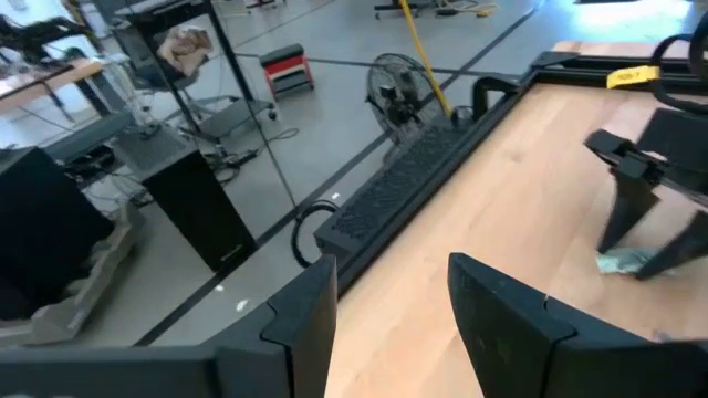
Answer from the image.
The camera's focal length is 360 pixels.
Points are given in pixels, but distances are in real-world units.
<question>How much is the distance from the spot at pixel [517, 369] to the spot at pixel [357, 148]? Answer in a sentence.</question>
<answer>As the crow flies, the spot at pixel [517, 369] to the spot at pixel [357, 148] is 7.1 feet.</answer>
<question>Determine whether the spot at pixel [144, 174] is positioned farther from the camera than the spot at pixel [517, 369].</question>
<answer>Yes</answer>
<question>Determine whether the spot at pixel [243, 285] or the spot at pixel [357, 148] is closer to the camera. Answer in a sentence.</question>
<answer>In this photo, of the spot at pixel [243, 285] and the spot at pixel [357, 148], the one closer to the camera is the spot at pixel [243, 285].</answer>
